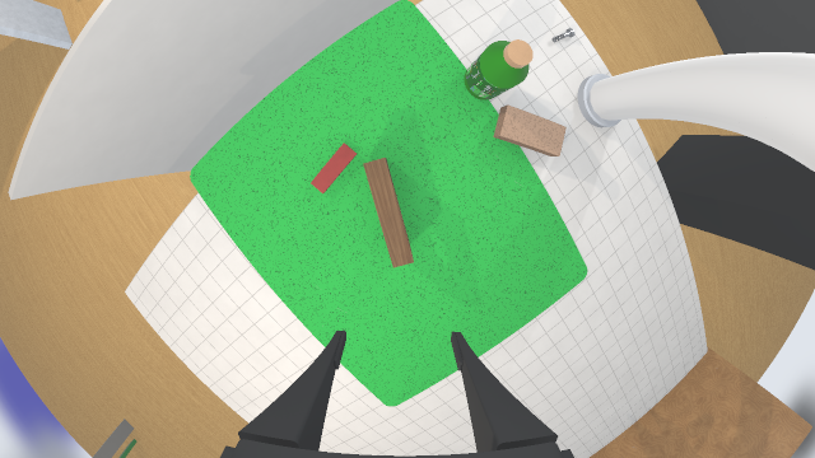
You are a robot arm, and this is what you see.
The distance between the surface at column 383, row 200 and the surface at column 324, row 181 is 0.114m.
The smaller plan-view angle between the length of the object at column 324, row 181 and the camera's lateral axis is 48 degrees.
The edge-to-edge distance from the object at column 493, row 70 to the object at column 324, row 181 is 0.185m.
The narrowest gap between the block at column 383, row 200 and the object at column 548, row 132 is 0.160m.
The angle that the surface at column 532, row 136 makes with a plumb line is 90 degrees.
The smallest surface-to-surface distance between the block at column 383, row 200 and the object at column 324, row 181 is 0.020m.
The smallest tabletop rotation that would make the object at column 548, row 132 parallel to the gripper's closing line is 13 degrees.
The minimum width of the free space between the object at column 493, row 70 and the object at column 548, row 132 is 0.018m.
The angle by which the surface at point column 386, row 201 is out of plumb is 90 degrees.
